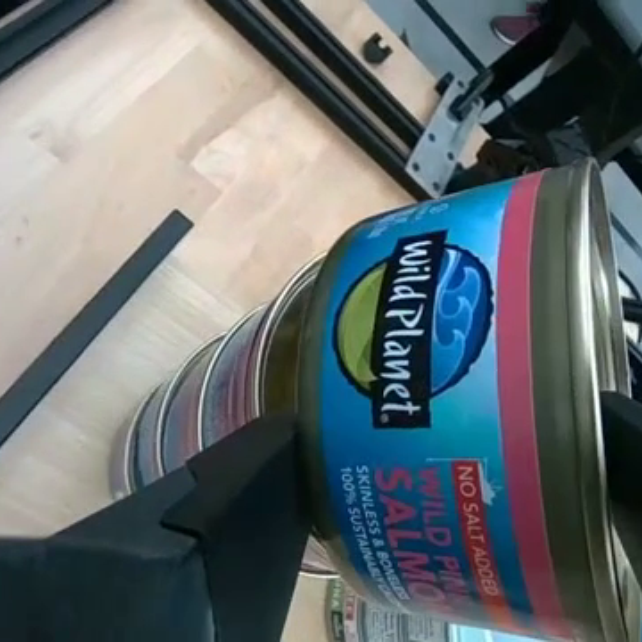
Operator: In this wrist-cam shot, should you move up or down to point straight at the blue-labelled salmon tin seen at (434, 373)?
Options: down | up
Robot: up
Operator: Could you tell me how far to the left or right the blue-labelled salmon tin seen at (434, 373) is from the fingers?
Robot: 5 mm to the left
